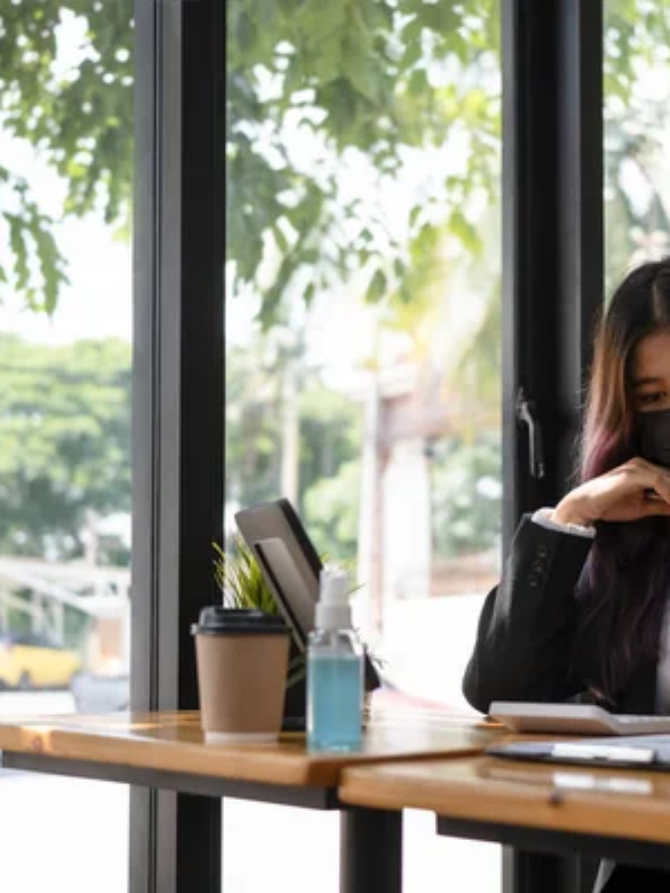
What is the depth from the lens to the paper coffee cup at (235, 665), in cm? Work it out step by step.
Edge pixels: (241, 608), (241, 740)
Physical size parallel to the image plane: about 12.8 cm
Apparent size = 740 - 608 = 132 px
Focal length: about 1630 px
Distance = focal length * physical size / apparent size = 1630 * 12.8 / 132 = 158.1 cm
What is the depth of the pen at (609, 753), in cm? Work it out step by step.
Edge pixels: (550, 750), (654, 756)
Physical size parallel to the image plane: about 8.4 cm
Apparent size = sqrt((654 - 550)^2 + (756 - 750)^2) = 104 px
Distance = focal length * physical size / apparent size = 1630 * 8.4 / 104 = 131.7 cm
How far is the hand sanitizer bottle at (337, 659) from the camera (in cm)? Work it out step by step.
Edge pixels: (337, 566), (336, 752)
Physical size parallel to the image plane: about 17.0 cm
Apparent size = sqrt((337 - 336)^2 + (752 - 566)^2) = 186 px
Distance = focal length * physical size / apparent size = 1630 * 17.0 / 186 = 149.0 cm
